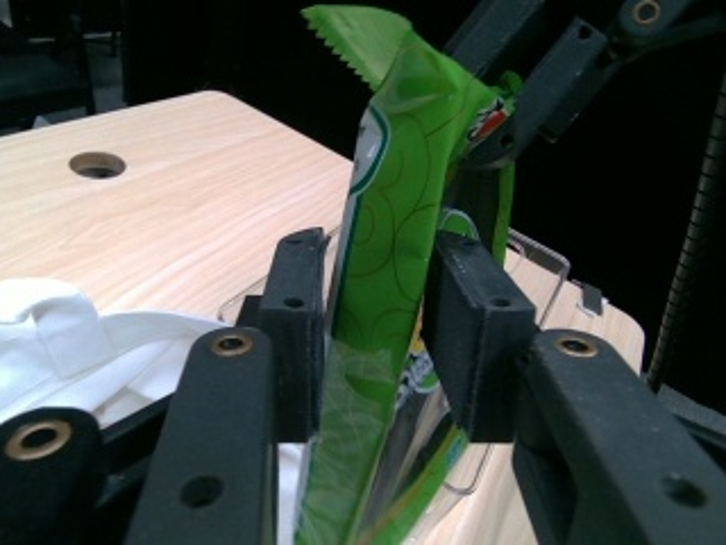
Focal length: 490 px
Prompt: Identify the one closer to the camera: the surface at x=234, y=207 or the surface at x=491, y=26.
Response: the surface at x=491, y=26

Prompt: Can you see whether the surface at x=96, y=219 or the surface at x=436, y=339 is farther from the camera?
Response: the surface at x=96, y=219

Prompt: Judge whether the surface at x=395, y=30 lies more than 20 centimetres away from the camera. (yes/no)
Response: no

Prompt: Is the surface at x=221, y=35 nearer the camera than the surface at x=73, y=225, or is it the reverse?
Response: the surface at x=73, y=225

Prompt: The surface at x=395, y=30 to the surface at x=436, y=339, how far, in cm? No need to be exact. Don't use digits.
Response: six centimetres

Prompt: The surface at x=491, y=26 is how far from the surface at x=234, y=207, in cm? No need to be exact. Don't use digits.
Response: thirty-nine centimetres

